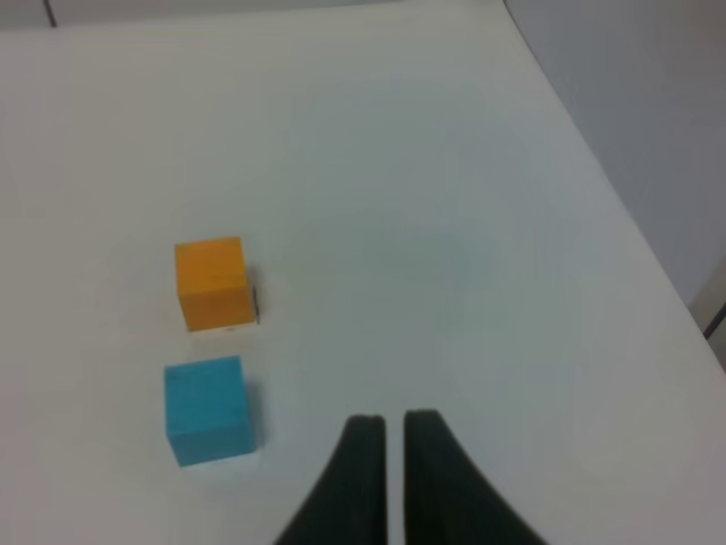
Were the orange block located at (x=212, y=290) moved across to the gripper's other side, would it appear left of the gripper in the image?
Answer:
No
If you slide a card upward over the picture from the bottom, which of the blue cube located at (x=208, y=417) or the orange block located at (x=212, y=290) disappears sooner?
Answer:
The blue cube
